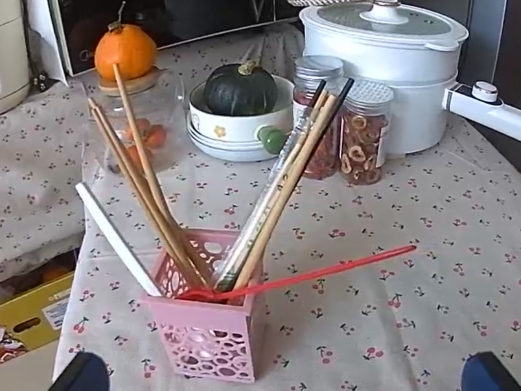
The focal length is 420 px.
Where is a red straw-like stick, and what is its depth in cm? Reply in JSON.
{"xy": [220, 296], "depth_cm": 27.3}
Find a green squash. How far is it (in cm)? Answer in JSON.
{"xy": [239, 88], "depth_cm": 52.3}
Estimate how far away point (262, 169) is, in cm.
55.3
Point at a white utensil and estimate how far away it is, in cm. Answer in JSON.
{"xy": [90, 200], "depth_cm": 23.0}
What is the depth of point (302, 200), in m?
0.50
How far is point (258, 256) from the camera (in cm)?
26.8
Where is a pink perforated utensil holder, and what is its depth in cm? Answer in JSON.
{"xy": [208, 339], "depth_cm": 29.2}
